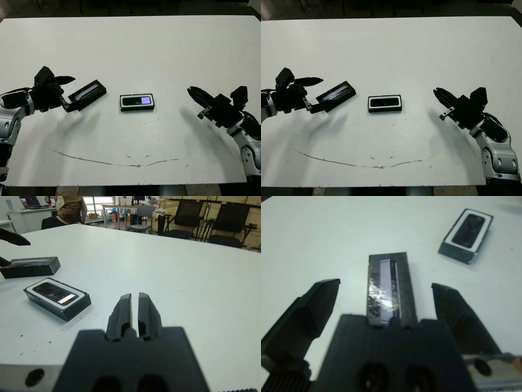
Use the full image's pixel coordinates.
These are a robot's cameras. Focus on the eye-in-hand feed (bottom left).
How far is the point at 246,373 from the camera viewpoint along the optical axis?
5.17 inches

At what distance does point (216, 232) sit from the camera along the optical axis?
2.486 metres

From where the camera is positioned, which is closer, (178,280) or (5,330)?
(5,330)

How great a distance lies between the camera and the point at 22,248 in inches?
17.95

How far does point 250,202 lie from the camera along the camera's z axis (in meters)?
2.085

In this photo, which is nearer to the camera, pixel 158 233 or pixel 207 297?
pixel 207 297

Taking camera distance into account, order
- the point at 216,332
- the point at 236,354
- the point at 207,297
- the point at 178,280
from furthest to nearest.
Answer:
the point at 178,280
the point at 207,297
the point at 216,332
the point at 236,354

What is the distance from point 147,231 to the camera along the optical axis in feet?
9.362

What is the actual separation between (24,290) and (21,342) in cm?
9.8

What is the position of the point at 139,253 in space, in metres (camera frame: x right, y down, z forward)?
(0.019, -0.175, 0.452)

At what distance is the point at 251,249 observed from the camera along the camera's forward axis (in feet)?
7.922

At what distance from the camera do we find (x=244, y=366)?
5.43 inches

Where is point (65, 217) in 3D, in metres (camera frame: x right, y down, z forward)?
(-1.094, -1.324, 1.900)

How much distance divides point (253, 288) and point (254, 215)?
3133 mm

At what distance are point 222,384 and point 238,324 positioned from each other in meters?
0.111

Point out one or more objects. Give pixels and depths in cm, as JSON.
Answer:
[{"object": "seated person", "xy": [71, 206], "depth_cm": 185.0}, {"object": "white-lined box", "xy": [76, 308], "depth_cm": 18.8}, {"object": "table", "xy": [195, 270], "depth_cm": 35.3}]

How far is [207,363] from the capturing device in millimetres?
141

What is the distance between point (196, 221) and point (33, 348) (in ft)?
10.067
